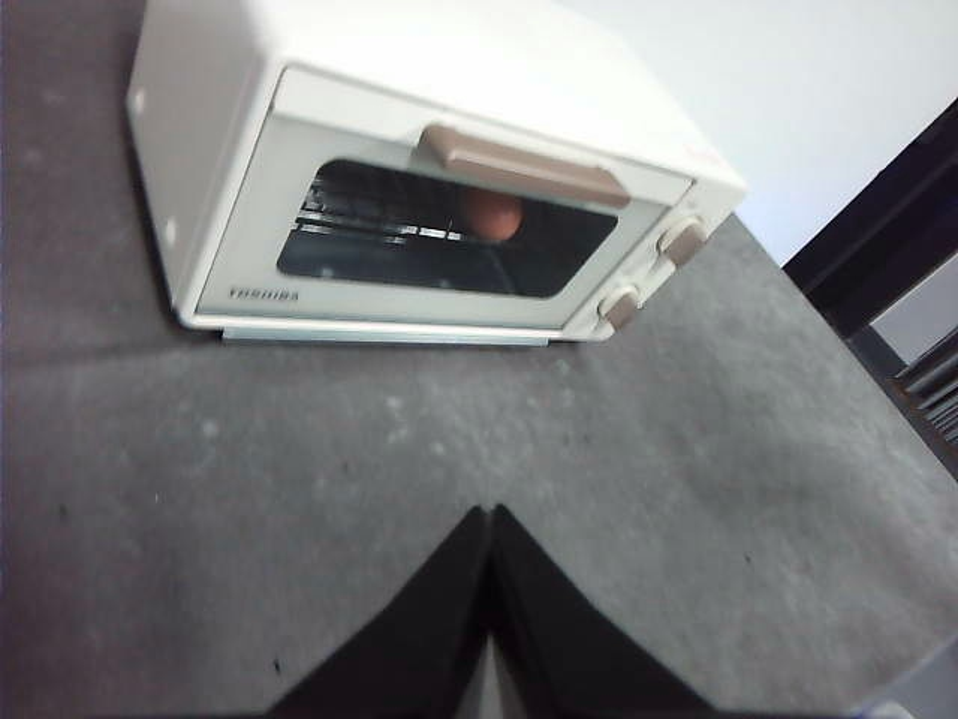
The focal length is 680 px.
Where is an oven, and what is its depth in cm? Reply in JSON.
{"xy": [226, 92], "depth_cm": 31.8}
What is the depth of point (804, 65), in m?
1.171
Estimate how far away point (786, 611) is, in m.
0.544
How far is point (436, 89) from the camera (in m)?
0.326
